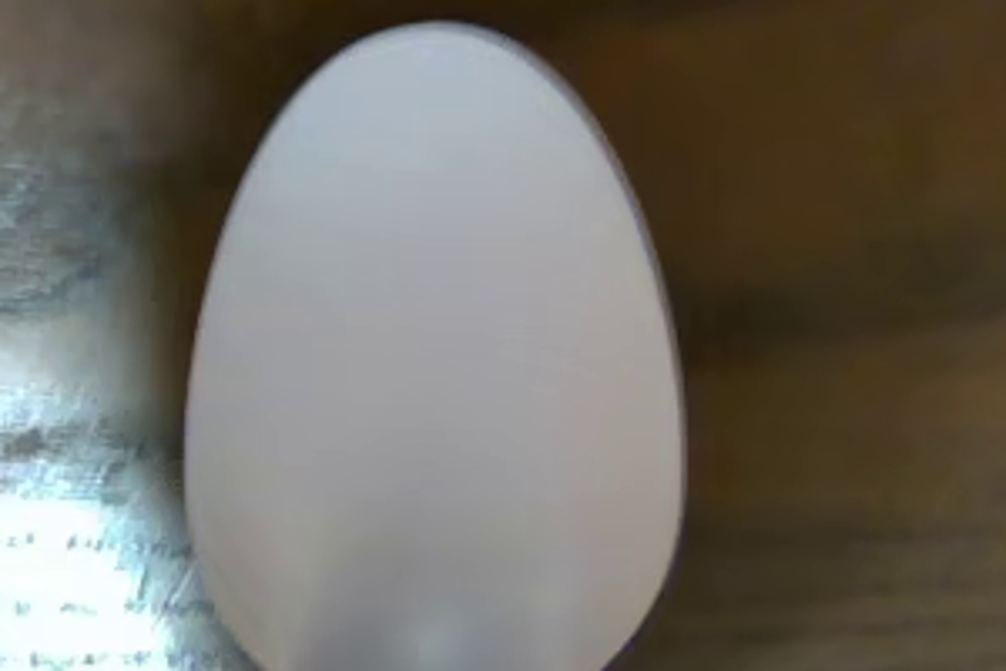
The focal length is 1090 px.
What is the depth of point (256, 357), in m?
0.074
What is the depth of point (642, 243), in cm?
7.1
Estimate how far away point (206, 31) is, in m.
0.067
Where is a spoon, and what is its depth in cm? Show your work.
Location: (437, 370)
Edges: (196, 538), (675, 538)
Apparent size = 675 - 196 = 479 px
Actual size ≈ 3.5 cm
Depth = focal length × actual size / apparent size = 1090 × 3.5 / 479 = 8.0 cm
